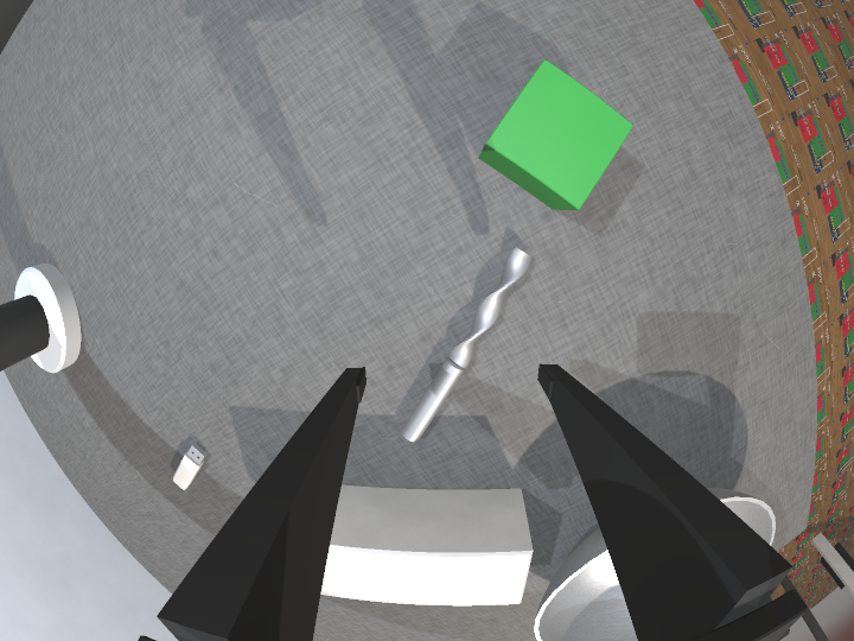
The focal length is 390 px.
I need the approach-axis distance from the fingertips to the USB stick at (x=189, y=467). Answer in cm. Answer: 5.3 centimeters along the approach axis.
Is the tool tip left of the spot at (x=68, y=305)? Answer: no
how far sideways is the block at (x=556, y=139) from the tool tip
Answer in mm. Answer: Looks like 39 millimeters to the right.
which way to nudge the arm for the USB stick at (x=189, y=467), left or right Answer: It's left for the USB stick at (x=189, y=467).
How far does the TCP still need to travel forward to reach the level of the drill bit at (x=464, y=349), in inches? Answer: About 1.7 inches, forward only.
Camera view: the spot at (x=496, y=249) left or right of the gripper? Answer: right
